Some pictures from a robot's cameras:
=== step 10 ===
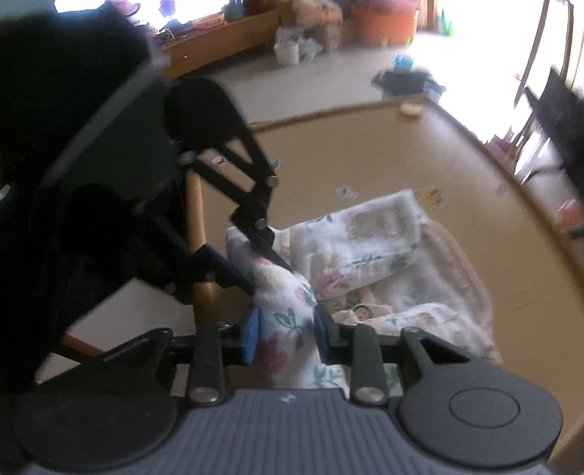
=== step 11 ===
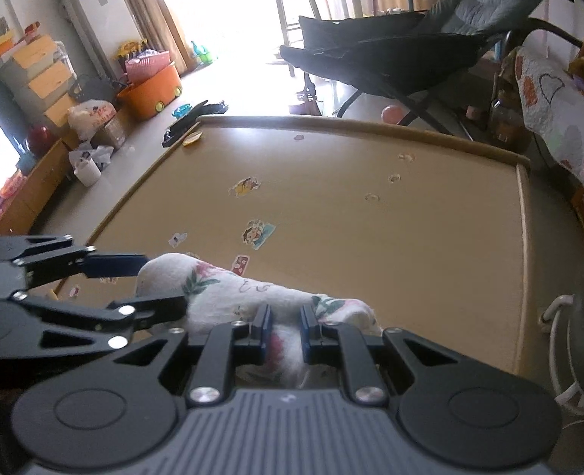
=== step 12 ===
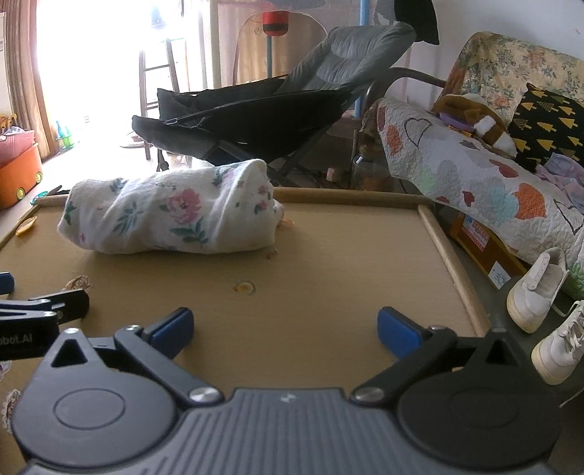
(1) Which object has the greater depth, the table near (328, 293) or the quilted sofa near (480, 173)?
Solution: the quilted sofa
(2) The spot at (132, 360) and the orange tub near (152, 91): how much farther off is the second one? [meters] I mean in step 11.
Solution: 1.683 meters
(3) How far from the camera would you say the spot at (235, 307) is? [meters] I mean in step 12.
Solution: 0.161 meters
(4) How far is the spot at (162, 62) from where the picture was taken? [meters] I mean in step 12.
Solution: 1.433 meters
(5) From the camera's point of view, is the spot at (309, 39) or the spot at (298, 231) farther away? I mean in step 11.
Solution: the spot at (309, 39)
